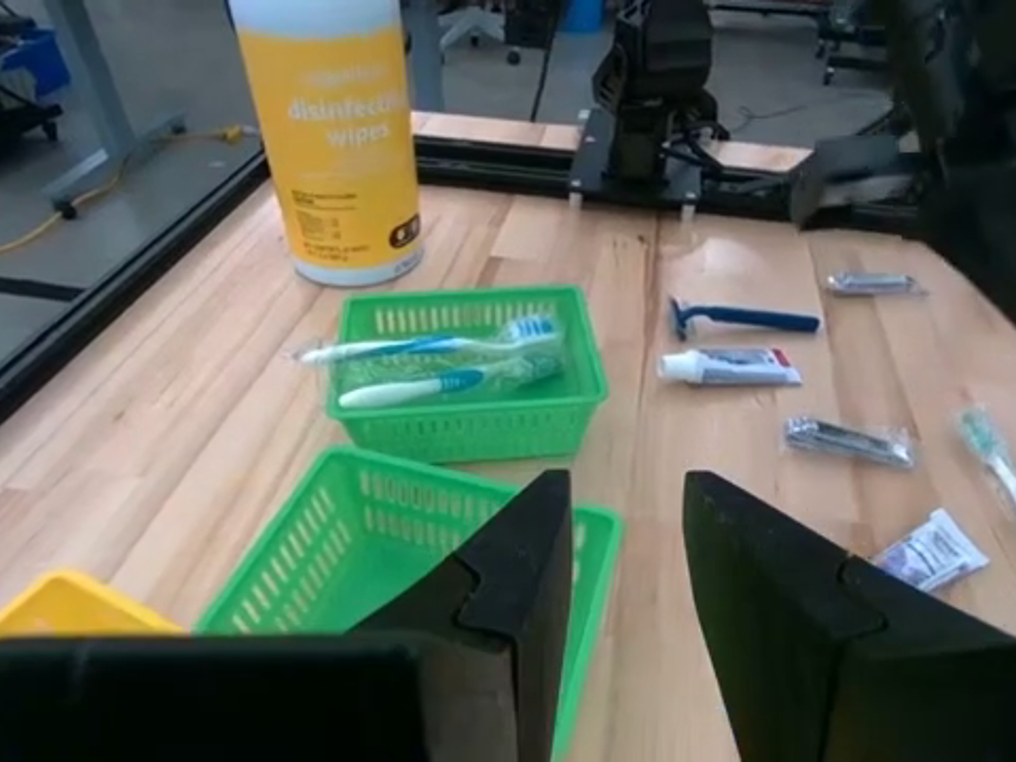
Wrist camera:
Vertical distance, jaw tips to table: 22.5 centimeters
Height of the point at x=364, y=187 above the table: 8.2 centimeters
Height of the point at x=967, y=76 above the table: 22.1 centimeters
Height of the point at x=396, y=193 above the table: 7.0 centimeters
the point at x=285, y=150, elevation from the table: 10.8 centimeters
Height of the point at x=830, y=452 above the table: 0.0 centimeters
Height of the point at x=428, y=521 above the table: 2.6 centimeters
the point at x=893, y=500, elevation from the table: 0.0 centimeters
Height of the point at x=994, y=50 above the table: 23.5 centimeters
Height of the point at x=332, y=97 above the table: 14.6 centimeters
